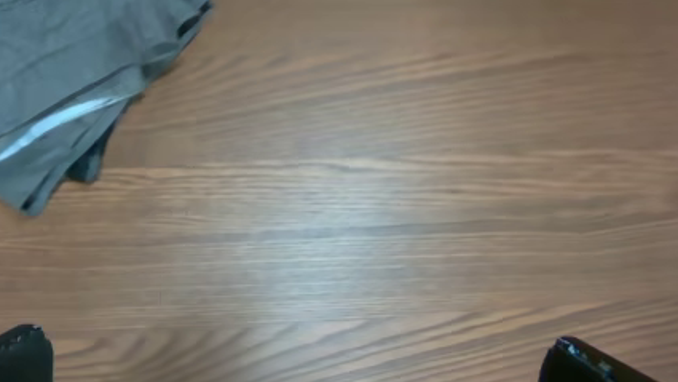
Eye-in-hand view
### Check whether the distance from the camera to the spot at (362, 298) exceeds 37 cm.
Yep

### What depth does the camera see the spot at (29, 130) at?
About 46.4 cm

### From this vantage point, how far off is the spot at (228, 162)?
About 52.5 cm

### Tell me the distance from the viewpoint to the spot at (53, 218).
About 48.3 cm

